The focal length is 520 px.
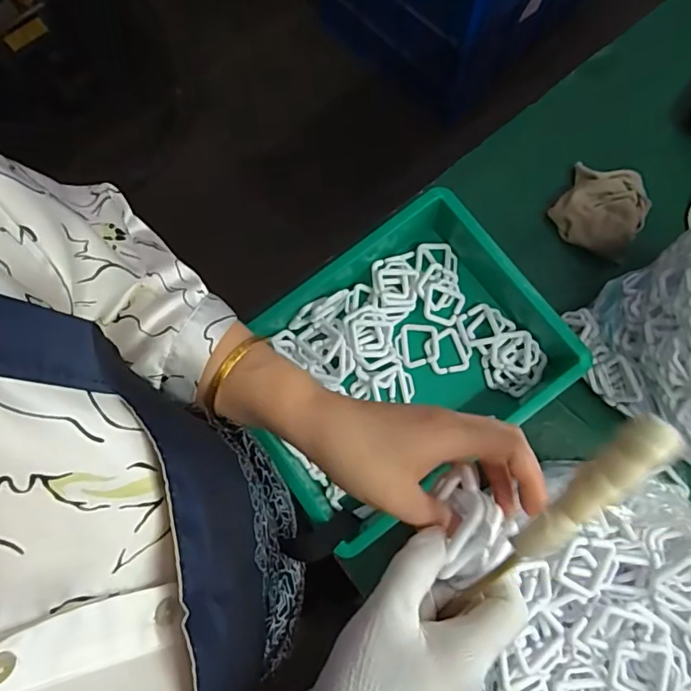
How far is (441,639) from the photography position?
0.28 m

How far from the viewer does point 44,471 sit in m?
0.21

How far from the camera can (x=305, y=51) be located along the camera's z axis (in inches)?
66.05

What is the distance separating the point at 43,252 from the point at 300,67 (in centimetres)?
168.6

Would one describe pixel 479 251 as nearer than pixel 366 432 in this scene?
No

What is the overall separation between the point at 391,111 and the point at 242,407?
1.57 metres

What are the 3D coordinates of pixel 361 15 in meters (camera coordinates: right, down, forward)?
(0.048, -0.959, 1.522)

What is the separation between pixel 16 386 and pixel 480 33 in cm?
149.1

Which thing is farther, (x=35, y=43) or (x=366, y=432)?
(x=35, y=43)

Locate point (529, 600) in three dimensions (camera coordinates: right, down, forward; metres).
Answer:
(0.165, 0.228, 0.468)

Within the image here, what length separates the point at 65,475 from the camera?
21.1 centimetres

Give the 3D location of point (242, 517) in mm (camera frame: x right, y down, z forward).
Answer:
(-61, 101, 308)

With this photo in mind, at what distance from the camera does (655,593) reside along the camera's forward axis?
46.3 cm

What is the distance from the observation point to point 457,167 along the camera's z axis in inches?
28.52

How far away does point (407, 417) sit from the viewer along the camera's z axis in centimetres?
31.4

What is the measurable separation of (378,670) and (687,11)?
35.97 inches

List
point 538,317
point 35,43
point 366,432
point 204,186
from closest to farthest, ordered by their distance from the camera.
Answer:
point 366,432, point 538,317, point 35,43, point 204,186

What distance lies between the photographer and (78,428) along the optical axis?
0.711 feet

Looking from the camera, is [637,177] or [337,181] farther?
[337,181]

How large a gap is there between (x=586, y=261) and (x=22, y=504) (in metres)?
0.67

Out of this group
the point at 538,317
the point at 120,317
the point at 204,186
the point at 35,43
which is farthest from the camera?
the point at 204,186

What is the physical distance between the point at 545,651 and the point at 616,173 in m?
0.56

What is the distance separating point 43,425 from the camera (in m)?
0.21
